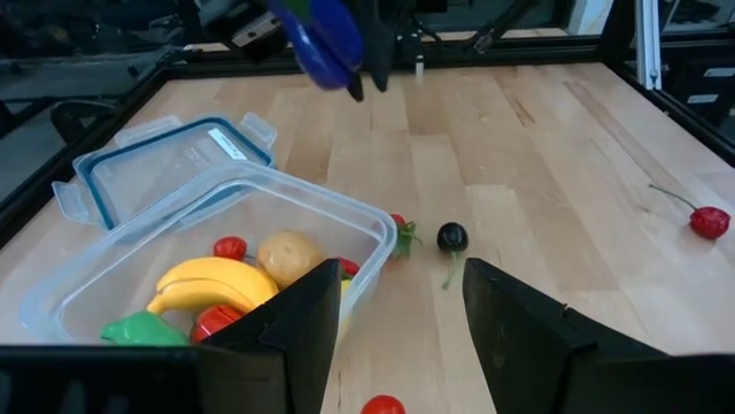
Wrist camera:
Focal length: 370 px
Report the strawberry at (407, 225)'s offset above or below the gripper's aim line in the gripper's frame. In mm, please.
58 mm down
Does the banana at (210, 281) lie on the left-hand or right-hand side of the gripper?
left
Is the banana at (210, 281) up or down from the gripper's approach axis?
down
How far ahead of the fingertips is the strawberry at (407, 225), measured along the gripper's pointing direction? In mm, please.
181 mm
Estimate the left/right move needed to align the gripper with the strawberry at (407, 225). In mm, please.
18 mm right
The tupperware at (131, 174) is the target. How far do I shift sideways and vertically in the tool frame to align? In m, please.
0.272 m left, 0.045 m down
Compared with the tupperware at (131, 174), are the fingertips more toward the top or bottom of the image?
bottom
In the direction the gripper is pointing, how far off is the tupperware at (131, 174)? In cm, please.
29.4 cm
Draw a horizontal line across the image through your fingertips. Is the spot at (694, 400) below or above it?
below
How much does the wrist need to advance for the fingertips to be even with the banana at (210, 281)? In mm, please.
128 mm
